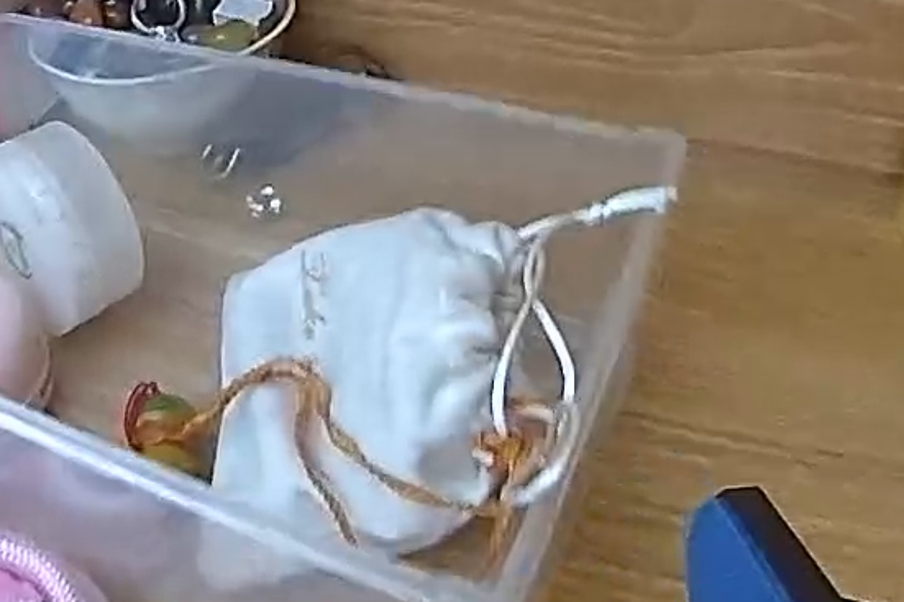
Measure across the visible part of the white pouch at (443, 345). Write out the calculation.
Actual span: about 8.2 cm
Opposite edges: (432, 209), (460, 528)
Span in pixels = sqrt((460 - 432)^2 + (528 - 209)^2) = 320 px
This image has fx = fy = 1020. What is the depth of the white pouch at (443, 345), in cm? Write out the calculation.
Distance = focal length * actual span / span in pixels = 1020 * 8.2 / 320 = 26.1 cm
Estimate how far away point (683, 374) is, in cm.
31.3
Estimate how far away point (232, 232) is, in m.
0.381
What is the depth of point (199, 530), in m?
0.200
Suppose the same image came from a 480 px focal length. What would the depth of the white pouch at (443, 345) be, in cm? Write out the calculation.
Distance = focal length * actual span / span in pixels = 480 * 8.2 / 320 = 12.3 cm
